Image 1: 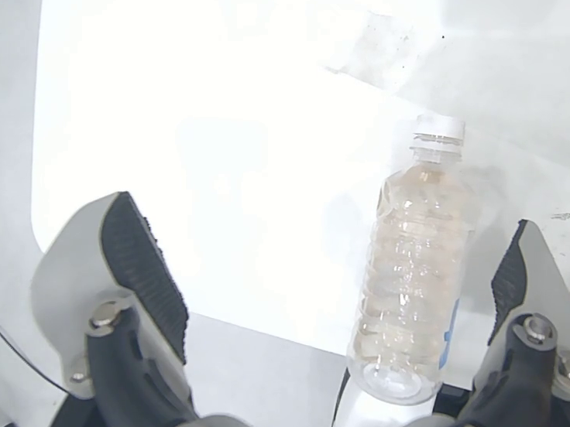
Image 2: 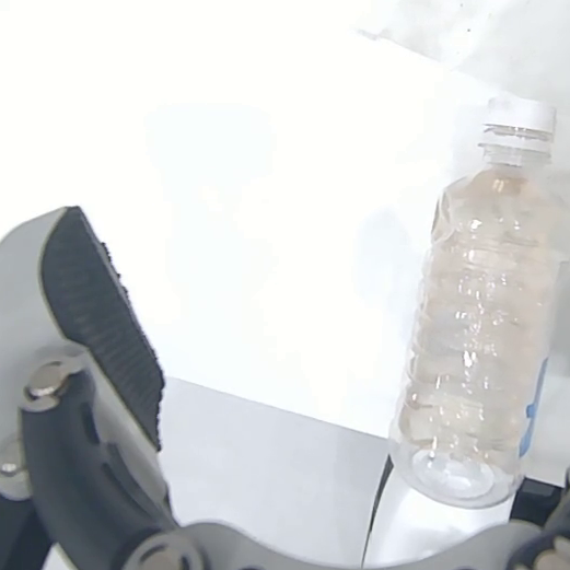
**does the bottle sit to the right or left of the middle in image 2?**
right

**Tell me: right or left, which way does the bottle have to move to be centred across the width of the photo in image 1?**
left

